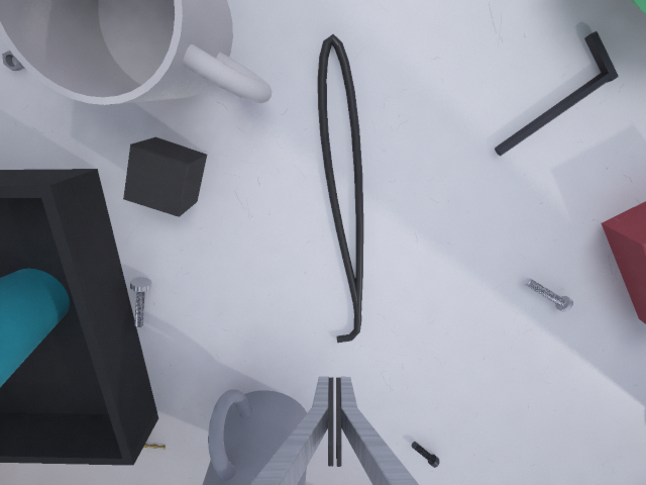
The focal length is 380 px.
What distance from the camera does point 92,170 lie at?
0.818 ft

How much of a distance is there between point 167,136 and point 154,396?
22.4 centimetres

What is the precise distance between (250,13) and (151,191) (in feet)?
0.384

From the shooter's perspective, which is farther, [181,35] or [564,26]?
[564,26]

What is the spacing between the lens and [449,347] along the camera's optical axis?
299mm

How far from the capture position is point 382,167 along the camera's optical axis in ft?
0.809

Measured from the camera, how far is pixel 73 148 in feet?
0.818

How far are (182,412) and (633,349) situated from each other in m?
0.374

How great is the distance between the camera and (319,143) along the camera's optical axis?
0.242 meters

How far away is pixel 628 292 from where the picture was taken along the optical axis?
0.274m

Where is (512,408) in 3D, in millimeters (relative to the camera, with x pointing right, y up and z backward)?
(160, -140, -321)

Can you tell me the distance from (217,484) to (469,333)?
0.209 meters

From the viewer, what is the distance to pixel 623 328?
0.287 meters

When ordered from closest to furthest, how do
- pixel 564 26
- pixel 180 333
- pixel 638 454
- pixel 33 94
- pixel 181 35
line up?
1. pixel 181 35
2. pixel 564 26
3. pixel 33 94
4. pixel 180 333
5. pixel 638 454

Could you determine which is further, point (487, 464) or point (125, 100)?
point (487, 464)

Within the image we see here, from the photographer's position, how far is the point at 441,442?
0.338 metres

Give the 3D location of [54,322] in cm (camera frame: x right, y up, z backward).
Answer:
(-19.5, -5.8, -27.5)
